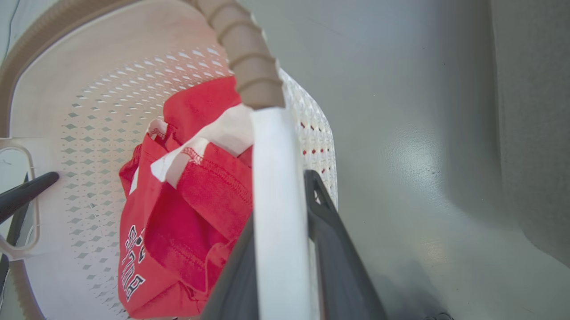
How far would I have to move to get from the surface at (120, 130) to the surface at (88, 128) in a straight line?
2.7 cm
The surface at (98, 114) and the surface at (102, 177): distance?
6.8 cm
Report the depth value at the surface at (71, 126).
19.9 cm
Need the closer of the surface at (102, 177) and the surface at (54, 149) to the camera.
The surface at (54, 149)
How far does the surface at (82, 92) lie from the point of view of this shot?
18.1 cm
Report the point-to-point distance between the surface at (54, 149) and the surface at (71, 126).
2.6 cm
